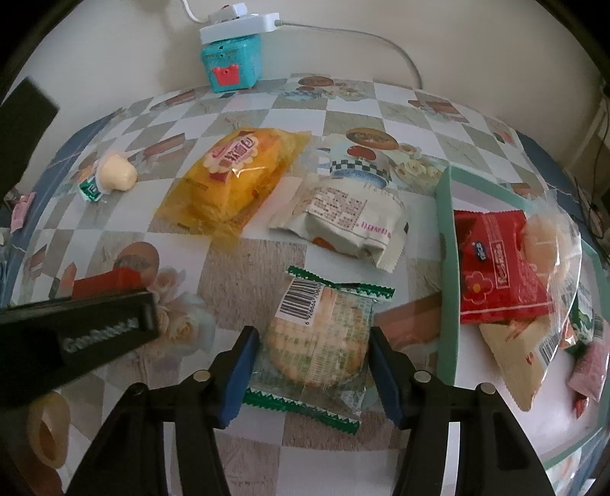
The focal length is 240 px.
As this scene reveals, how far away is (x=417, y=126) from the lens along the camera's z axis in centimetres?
22.0

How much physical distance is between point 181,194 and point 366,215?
0.119 metres

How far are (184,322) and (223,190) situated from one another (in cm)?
8.3

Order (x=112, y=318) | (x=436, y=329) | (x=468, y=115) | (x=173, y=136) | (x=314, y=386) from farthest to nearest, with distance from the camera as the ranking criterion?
(x=468, y=115), (x=173, y=136), (x=436, y=329), (x=314, y=386), (x=112, y=318)

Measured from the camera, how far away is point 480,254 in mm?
110

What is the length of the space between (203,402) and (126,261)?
0.146 meters

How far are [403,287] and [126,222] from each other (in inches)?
9.03

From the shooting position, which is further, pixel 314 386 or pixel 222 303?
pixel 222 303

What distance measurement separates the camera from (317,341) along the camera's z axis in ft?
0.329

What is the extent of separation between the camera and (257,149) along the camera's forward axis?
139 millimetres

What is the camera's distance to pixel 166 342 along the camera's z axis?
121 millimetres

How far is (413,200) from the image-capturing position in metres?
0.167

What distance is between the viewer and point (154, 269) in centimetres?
14.1

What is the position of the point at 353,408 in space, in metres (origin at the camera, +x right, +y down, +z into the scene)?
(0.021, 0.067, 0.097)

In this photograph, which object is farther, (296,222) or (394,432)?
(296,222)

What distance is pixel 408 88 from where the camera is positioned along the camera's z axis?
0.269 metres

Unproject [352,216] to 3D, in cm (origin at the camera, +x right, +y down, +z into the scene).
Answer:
(2.6, -3.1, 13.7)

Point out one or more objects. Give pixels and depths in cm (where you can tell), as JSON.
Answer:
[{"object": "green-edged clear cracker pack", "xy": [318, 343]}, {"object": "yellow bread pack", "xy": [236, 179], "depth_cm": 13.0}, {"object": "pale wrapped cake", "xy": [343, 217], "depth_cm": 13.7}, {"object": "small green pack", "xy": [90, 189]}, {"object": "tape roll", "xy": [47, 433]}, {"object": "teal box", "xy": [231, 63]}]
